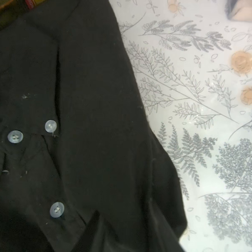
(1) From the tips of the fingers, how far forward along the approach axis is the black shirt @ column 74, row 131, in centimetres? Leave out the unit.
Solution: 5.4
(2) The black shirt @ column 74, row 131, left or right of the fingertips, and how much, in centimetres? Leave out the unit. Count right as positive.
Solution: -4.8
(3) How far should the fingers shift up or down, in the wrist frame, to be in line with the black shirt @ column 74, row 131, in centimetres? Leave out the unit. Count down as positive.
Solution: -2.5
